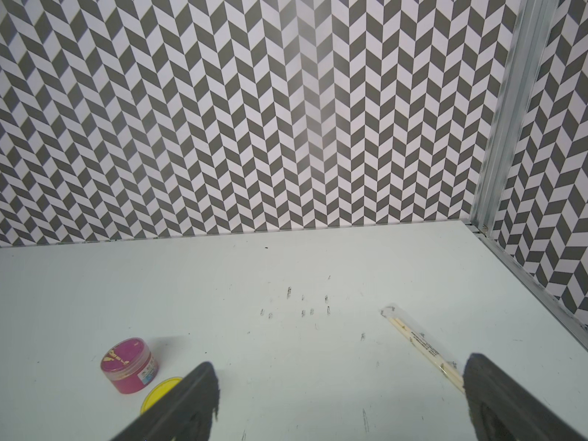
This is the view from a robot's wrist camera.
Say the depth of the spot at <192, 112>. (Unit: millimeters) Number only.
433
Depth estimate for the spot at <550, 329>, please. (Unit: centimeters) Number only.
23.6
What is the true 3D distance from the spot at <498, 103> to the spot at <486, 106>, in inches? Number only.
0.7
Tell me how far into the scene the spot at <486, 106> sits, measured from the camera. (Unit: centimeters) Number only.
38.0
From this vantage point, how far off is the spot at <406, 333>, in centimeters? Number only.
26.2
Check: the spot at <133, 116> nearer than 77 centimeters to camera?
yep
